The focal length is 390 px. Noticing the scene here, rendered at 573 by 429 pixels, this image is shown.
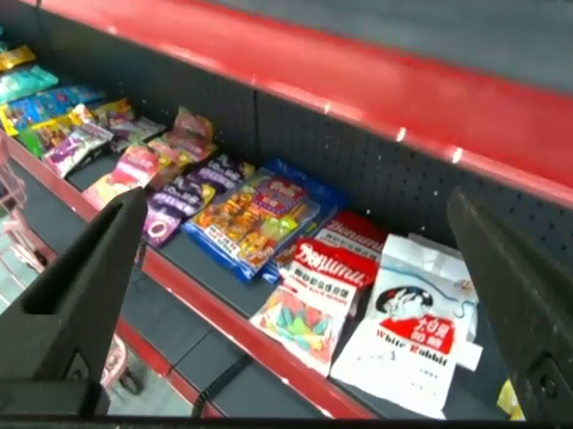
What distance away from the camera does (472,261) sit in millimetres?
116

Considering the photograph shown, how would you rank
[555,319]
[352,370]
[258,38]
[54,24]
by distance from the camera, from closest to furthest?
[555,319] → [258,38] → [352,370] → [54,24]

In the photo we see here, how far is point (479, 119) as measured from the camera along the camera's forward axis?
18.3 centimetres

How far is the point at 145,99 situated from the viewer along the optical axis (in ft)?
3.157

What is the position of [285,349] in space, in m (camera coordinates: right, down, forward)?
(-0.001, 0.185, 0.539)

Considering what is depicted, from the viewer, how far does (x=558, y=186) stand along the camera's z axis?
0.173 m

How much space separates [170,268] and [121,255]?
1.826 feet

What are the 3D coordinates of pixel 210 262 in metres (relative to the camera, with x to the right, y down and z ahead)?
(-0.121, 0.079, 0.630)

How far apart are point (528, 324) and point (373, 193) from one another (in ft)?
1.982

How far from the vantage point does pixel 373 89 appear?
20.7 cm

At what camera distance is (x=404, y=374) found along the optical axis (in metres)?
0.494

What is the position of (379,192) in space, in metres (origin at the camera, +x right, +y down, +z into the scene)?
(0.155, -0.036, 0.674)

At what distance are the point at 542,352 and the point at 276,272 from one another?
0.537 meters

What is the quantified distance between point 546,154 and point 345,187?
0.540m

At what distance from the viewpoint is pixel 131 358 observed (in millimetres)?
1015

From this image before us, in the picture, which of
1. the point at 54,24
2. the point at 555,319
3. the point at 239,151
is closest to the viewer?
the point at 555,319

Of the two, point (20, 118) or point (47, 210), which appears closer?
point (20, 118)

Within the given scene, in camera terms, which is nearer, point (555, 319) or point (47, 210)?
point (555, 319)

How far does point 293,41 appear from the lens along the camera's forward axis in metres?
0.226

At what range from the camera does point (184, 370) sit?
921mm

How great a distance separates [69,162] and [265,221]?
456 millimetres

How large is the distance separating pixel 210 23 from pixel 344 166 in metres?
0.458

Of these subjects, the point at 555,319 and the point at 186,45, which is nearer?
the point at 555,319
